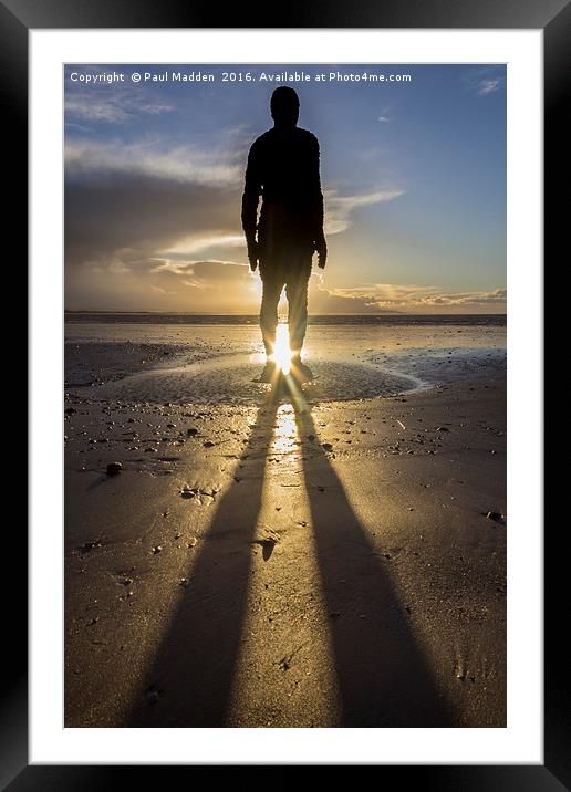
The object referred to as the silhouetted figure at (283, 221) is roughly 1880 millimeters long.
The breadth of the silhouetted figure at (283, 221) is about 498 millimeters.
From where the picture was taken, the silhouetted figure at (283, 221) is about 3611 millimeters away.
